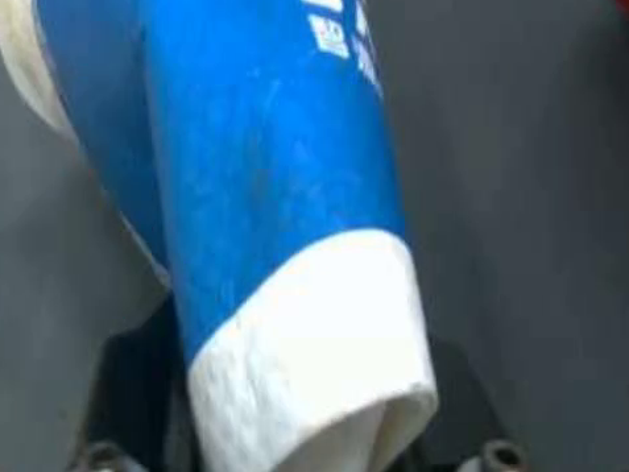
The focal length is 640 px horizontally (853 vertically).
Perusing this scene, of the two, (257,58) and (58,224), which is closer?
(257,58)

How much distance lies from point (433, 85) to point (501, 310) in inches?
3.08

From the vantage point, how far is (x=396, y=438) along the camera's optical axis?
0.289 feet

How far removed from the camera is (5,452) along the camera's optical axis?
0.141 meters

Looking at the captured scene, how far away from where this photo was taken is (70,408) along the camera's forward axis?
149 mm

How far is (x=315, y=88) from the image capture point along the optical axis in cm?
8.6

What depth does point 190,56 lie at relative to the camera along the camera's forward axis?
0.291 ft

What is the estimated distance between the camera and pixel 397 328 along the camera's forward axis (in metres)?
0.080

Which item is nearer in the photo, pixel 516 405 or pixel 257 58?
pixel 257 58

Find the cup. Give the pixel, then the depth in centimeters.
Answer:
(240,95), 8.5 centimeters

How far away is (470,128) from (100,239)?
0.112 metres

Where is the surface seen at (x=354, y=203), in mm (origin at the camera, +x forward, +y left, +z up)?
(82, -4, 3)

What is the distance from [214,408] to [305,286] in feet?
0.059

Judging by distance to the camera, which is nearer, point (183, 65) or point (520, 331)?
point (183, 65)

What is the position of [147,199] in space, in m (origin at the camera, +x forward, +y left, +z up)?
(0.114, 0.031, 0.005)

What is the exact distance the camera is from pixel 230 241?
3.29 inches

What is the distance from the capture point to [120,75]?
0.104m

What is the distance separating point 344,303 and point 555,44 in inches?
6.59
